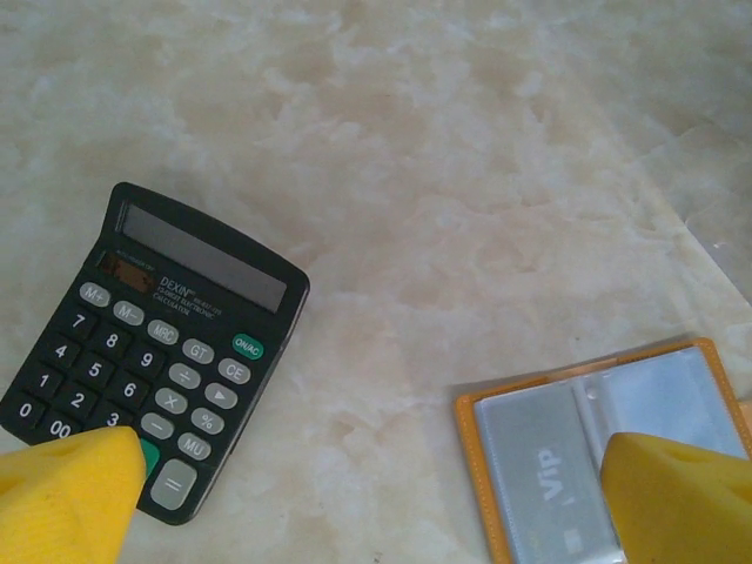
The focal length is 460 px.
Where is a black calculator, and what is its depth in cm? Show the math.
Location: (166, 341)
Edge pixels: (61, 302), (254, 405)
Apparent size = √((254 − 61)² + (405 − 302)²) = 219 px
Physical size ≈ 11.7 cm
Depth = focal length × physical size ÷ apparent size = 460 × 11.7 ÷ 219 = 24.6 cm
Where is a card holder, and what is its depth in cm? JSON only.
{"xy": [482, 471], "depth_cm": 24.3}
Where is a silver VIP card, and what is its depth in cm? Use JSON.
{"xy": [546, 471], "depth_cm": 24.2}
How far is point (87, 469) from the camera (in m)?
0.077
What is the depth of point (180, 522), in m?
0.227
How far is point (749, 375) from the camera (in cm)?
27.0
